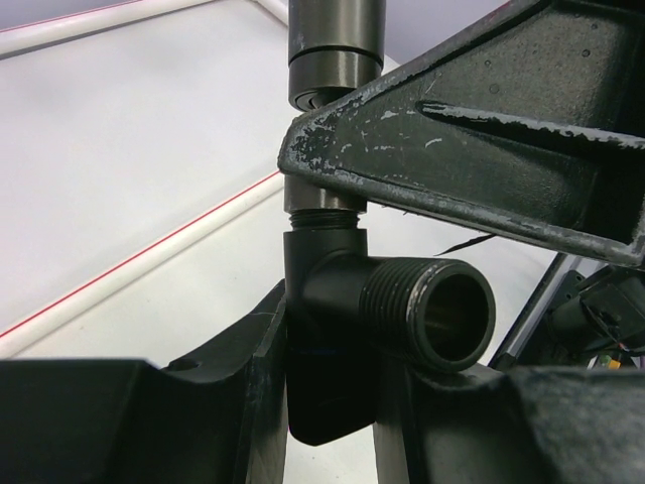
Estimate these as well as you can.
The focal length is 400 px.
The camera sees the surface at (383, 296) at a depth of 75 mm.
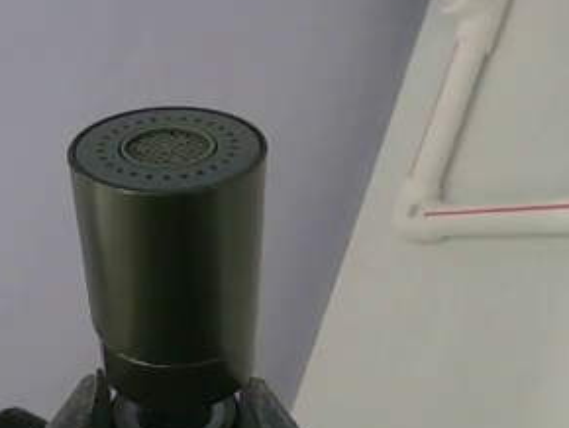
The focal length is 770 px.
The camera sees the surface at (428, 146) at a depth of 659 mm.
